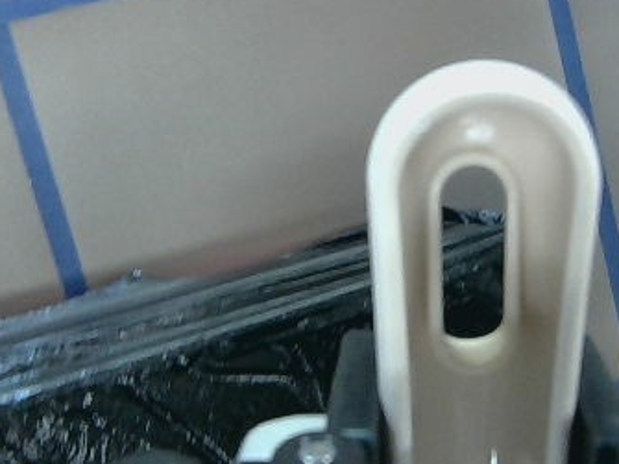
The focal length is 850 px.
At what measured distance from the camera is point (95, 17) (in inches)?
14.01

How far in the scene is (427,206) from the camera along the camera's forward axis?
0.137m

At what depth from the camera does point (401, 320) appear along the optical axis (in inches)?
5.15

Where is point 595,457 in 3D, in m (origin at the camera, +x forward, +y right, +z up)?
(0.117, 0.040, -0.031)

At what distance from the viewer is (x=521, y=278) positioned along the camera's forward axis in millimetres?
140

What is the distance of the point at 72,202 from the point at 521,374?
0.256m

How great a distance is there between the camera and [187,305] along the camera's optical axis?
0.359m

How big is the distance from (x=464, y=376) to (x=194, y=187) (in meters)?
0.233

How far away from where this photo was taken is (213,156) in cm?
36.6

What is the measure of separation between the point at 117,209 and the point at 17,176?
0.040m

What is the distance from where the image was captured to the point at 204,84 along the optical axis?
0.363 metres

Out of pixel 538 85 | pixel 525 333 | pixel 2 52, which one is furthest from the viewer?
pixel 2 52

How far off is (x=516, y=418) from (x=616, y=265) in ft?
0.877

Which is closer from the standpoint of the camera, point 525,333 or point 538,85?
point 538,85

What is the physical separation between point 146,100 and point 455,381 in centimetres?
24.4

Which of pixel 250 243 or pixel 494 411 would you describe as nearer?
pixel 494 411

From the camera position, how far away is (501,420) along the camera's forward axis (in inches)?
5.85

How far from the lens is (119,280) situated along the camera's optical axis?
0.363 meters

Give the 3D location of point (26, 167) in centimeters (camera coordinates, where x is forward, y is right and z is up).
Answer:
(35.7, -11.3, 2.6)

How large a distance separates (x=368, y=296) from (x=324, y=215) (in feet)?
0.137

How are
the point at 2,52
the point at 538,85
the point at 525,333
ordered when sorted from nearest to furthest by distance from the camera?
the point at 538,85 < the point at 525,333 < the point at 2,52

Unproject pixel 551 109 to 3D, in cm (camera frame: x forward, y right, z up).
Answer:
(11.7, 3.4, 1.7)

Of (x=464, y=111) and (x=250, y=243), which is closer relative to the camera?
(x=464, y=111)
